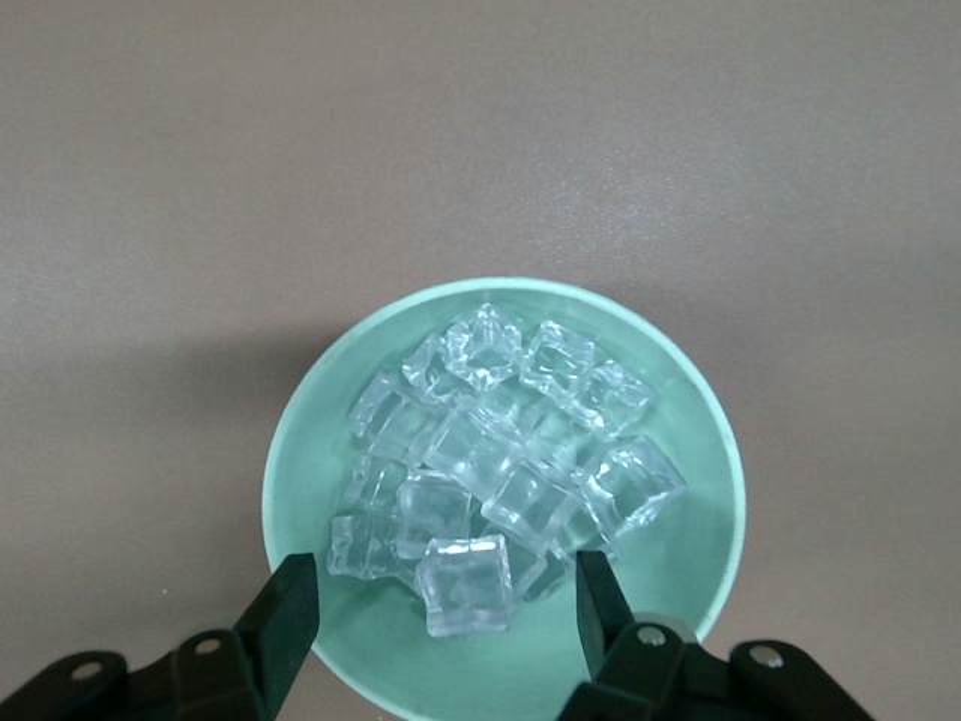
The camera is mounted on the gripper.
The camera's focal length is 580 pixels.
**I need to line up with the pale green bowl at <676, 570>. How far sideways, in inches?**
2.7 in right

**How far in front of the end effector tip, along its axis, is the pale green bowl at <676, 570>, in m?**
0.009 m

